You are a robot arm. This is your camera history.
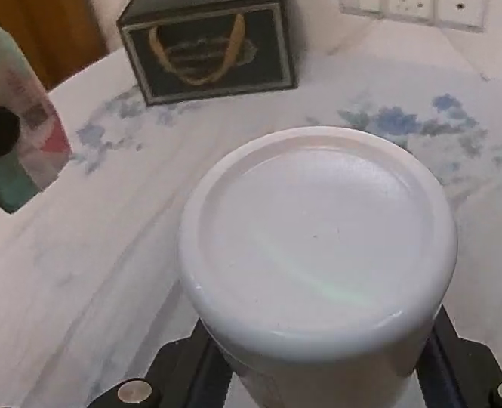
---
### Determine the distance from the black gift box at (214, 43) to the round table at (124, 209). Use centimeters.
29.5cm

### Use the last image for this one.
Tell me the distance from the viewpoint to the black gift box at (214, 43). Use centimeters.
It's 71.7cm away.

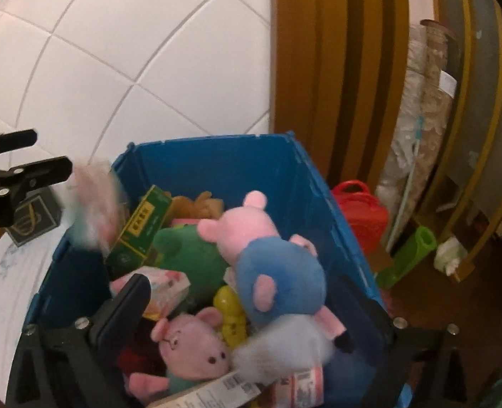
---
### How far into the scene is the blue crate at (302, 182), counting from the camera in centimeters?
Depth: 39.4cm.

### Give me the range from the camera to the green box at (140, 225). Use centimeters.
I'd say 33.1cm.

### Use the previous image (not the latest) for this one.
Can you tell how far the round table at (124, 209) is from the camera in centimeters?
The round table at (124, 209) sits about 67.3cm away.

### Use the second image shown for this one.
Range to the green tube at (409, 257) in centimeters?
Close to 90.7cm.

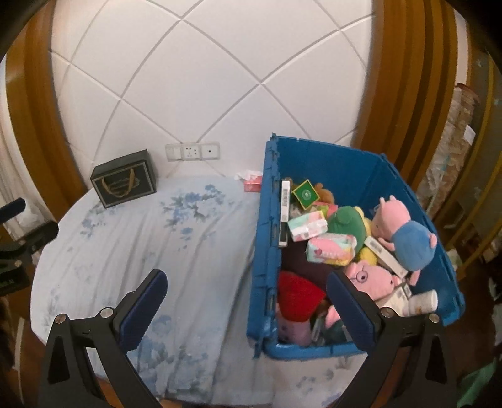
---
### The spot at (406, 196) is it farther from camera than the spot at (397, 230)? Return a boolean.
True

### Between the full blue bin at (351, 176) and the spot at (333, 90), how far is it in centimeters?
~37.2cm

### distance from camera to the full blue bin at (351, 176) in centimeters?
61.1cm.

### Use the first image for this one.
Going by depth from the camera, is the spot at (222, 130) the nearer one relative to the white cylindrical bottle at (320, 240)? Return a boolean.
False

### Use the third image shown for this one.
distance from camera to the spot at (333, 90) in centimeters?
The spot at (333, 90) sits about 61.5cm away.

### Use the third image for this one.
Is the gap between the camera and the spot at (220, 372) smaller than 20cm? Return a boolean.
False

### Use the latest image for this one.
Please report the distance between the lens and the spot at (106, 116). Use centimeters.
About 63.7cm.

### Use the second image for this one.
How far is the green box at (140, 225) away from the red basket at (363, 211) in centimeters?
68.1cm

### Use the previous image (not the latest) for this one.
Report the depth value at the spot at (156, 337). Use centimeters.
It's roughly 20.4cm from the lens.

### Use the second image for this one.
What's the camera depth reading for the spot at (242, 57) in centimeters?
Approximately 59.0cm.

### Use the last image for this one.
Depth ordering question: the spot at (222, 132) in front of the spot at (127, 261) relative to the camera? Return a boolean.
False

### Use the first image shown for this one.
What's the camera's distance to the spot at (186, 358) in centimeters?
Roughly 9.6cm.

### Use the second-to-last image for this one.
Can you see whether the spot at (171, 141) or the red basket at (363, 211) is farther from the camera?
It's the red basket at (363, 211).

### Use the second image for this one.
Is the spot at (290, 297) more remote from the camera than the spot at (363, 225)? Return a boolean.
False

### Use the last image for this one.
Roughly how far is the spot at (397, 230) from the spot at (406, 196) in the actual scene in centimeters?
That's roughly 17.7cm.

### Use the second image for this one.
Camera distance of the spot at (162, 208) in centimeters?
Estimated at 39.3cm.

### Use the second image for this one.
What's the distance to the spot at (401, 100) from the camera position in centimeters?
Its depth is about 63.8cm.

